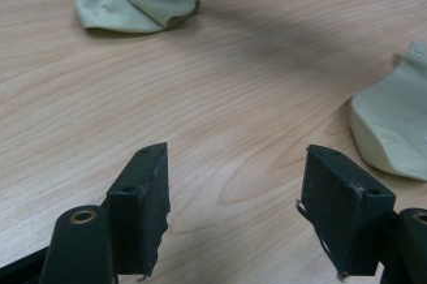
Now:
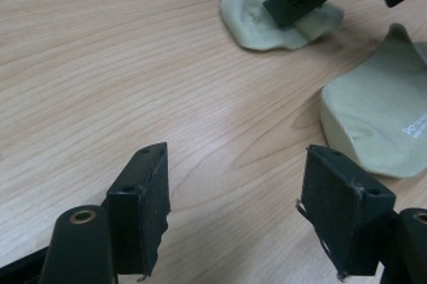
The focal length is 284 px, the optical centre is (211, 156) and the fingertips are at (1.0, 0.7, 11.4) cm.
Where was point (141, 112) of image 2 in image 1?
[190, 116]
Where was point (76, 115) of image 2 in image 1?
[133, 118]
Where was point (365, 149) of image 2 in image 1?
[393, 154]
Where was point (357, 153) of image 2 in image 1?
[388, 157]
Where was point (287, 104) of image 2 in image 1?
[319, 112]
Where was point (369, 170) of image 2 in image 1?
[399, 172]
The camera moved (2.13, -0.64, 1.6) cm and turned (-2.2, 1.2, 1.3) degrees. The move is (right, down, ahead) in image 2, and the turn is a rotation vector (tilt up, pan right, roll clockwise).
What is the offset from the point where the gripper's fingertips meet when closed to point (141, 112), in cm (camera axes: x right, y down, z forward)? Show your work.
Match in image 1: (190, 116)
Lens distortion: small
Corrected for the turn = (190, 116) rotated by (2.2, -1.2, -1.3) degrees = (183, 105)
Shift in x = 183 - 141 = 42 px
Pixels from centre = 183 - 211 = -28 px
Depth = (focal length * move right - pixels from centre * move ahead) / shift = (284 * 2.13 - (-28) * 1.6) / 42 = (604.92 - (-44.8)) / 42 = 649.72 / 42 = 15.5 cm
Right of the camera = (x - centre x) * depth / focal length = (141 - 211) * 15.5 / 284 = -3.8 cm
Down from the camera = (y - centre y) * depth / focal length = (112 - 156) * 15.5 / 284 = -2.4 cm
Offset = (right, down, depth) - fingertips = (-3.8, -2.4, 15.5) - (1.0, 0.7, 11.4) = (-4.8, -3.1, 4.1) cm
Would closing now pinch that exact spot? no
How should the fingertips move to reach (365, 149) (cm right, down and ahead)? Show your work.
Match in image 1: (393, 154)
Lens distortion: small
Corrected for the turn = (393, 154) rotated by (2.2, -1.2, -1.3) degrees = (385, 139)
Shift in x = 385 - 365 = 20 px
Pixels from centre = 385 - 211 = 174 px
Depth = (focal length * move right - pixels from centre * move ahead) / shift = (284 * 2.13 - 174 * 1.6) / 20 = (604.92 - 278.4) / 20 = 326.52 / 20 = 16.3 cm
Right of the camera = (x - centre x) * depth / focal length = (365 - 211) * 16.3 / 284 = 8.8 cm
Down from the camera = (y - centre y) * depth / focal length = (149 - 156) * 16.3 / 284 = -0.4 cm
Offset = (right, down, depth) - fingertips = (8.8, -0.4, 16.3) - (1.0, 0.7, 11.4) = (7.8, -1.1, 4.9) cm
Would closing now pinch that exact spot? no
